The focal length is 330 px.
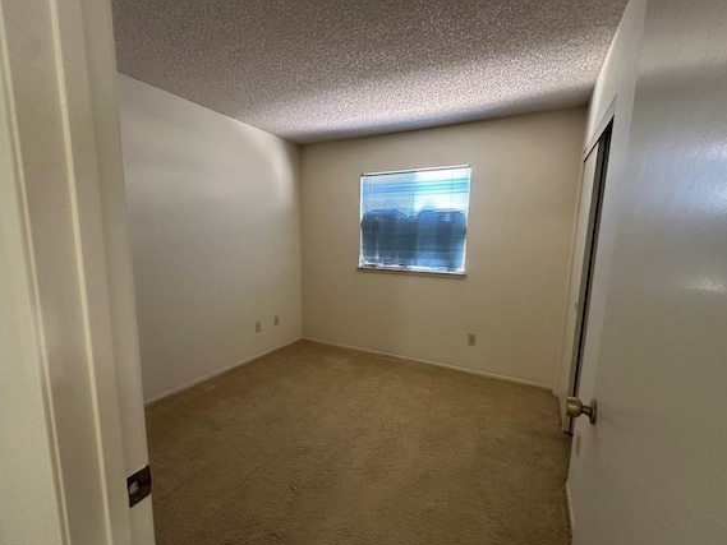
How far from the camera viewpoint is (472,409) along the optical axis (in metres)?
2.59

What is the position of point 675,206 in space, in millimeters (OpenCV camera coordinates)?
(422, -89, 463)

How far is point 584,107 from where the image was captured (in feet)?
8.83

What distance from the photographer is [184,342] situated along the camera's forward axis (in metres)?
2.80

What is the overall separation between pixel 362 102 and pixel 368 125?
1.85ft

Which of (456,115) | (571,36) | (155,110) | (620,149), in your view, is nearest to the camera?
(620,149)

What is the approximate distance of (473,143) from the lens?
10.2 feet

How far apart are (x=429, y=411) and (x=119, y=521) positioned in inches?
92.9

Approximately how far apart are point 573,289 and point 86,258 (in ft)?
9.50

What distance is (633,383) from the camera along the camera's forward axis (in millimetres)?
577

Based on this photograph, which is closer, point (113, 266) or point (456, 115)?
point (113, 266)

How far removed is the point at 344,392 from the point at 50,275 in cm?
267

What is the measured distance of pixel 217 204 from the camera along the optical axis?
3.03 m

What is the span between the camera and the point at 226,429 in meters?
2.25

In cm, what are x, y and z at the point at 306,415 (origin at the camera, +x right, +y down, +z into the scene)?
(-44, 108, 246)

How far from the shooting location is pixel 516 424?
2386mm

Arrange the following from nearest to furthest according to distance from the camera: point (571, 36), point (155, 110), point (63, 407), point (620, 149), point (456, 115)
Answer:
point (63, 407) → point (620, 149) → point (571, 36) → point (155, 110) → point (456, 115)

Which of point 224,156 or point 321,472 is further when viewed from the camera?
point 224,156

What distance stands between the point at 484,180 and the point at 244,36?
220 centimetres

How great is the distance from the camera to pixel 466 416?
97.6 inches

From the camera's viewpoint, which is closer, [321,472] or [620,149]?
[620,149]

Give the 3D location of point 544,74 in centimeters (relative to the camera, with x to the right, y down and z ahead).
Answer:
(114, -125, 218)

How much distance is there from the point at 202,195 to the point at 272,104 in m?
0.97
